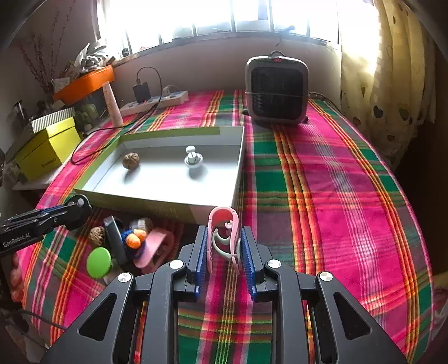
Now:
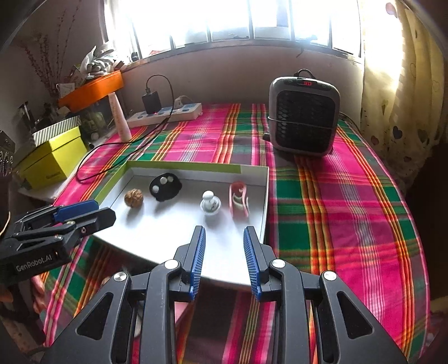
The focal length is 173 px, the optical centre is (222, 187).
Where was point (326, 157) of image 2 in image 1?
[301, 125]
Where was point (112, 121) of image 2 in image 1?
[104, 112]
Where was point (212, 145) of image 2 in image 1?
[197, 121]
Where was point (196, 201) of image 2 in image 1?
[182, 160]
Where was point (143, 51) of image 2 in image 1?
[133, 47]
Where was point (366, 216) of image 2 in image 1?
[343, 168]
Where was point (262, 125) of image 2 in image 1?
[243, 104]
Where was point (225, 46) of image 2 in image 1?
[209, 39]
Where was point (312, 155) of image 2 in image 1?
[288, 123]
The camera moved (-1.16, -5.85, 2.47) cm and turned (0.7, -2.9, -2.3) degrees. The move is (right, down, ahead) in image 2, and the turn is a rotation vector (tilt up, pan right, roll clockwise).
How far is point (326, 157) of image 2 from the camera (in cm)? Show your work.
Same point in image 1: (301, 125)
Lens distortion: too large to triangulate
Depth by eye ≈ 27.5 cm
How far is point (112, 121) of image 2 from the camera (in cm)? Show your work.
Same point in image 1: (104, 112)
Lens distortion: too large to triangulate
Depth by eye ≈ 52.8 cm
